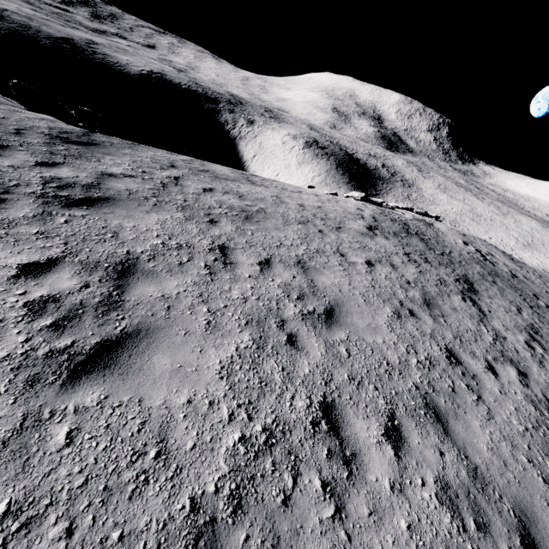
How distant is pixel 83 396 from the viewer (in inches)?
116

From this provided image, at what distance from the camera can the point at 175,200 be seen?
7.60 meters

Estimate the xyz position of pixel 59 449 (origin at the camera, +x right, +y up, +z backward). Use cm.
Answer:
(-199, -162, -254)

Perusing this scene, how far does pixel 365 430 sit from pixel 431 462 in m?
1.01

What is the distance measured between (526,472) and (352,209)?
12.0 metres

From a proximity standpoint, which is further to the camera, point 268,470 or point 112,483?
point 268,470

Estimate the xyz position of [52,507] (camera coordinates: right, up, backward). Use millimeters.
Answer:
(-1810, -1901, -2240)

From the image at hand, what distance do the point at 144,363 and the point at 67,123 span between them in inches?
569

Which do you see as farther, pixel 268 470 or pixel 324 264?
pixel 324 264

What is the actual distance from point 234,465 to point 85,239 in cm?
451

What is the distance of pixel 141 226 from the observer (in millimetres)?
5977

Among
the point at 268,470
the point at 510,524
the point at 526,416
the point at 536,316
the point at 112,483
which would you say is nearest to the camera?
the point at 112,483

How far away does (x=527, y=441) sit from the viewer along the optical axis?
489 cm

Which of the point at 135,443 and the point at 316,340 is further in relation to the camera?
the point at 316,340

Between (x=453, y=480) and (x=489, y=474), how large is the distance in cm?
78

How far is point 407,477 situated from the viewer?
11.6 ft

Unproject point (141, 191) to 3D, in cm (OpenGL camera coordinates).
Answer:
(-354, 219, -728)

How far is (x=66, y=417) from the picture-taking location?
9.04 feet

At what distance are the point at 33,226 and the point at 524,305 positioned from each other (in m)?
16.1

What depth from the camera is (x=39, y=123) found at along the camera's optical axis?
8.59m

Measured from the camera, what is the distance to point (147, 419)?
3.01 meters

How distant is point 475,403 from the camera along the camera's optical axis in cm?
520

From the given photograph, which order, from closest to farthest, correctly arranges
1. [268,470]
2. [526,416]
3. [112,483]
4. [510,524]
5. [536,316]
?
[112,483], [268,470], [510,524], [526,416], [536,316]
